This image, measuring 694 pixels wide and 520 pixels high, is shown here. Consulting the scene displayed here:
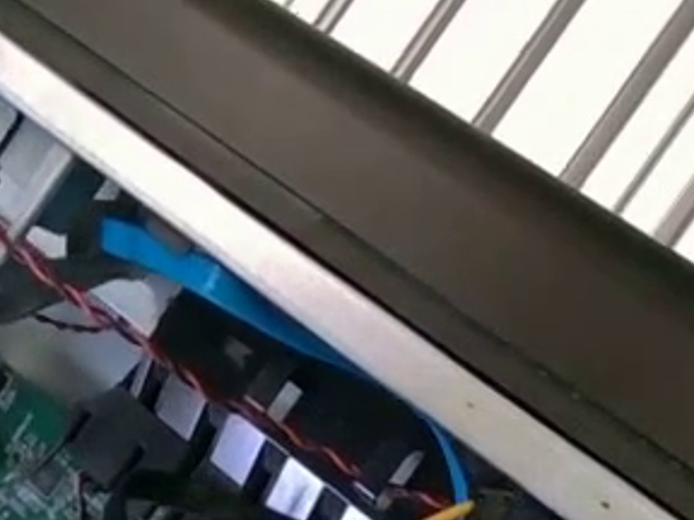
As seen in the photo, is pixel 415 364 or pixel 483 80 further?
pixel 483 80

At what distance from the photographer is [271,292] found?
180 millimetres

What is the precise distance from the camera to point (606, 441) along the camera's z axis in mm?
153

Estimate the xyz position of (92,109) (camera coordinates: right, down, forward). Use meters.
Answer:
(-0.052, -0.030, 0.202)

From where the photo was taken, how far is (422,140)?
17.7 cm

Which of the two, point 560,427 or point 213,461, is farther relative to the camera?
point 213,461

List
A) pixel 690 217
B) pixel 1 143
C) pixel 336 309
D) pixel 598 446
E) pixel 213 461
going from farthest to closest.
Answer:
pixel 690 217, pixel 1 143, pixel 213 461, pixel 336 309, pixel 598 446

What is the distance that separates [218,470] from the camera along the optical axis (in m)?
0.256

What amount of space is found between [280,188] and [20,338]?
0.240 m

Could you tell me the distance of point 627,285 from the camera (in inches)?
6.24

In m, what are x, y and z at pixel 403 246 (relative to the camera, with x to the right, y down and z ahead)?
(0.010, -0.002, 0.172)

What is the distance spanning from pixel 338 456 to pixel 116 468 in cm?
7.2

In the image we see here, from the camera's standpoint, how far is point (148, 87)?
197 millimetres

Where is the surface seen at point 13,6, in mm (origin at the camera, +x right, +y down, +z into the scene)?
(-71, -54, 214)

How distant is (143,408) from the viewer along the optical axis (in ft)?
0.877

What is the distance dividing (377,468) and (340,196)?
80mm

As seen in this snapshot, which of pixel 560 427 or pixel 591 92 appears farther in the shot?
pixel 591 92

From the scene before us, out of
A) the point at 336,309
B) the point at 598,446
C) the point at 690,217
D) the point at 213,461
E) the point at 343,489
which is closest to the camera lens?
the point at 598,446

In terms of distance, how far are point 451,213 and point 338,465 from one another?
0.282 ft

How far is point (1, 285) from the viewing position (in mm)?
215

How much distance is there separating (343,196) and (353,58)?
0.031 m

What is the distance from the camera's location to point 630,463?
0.151 meters

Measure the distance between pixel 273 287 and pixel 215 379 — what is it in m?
0.083
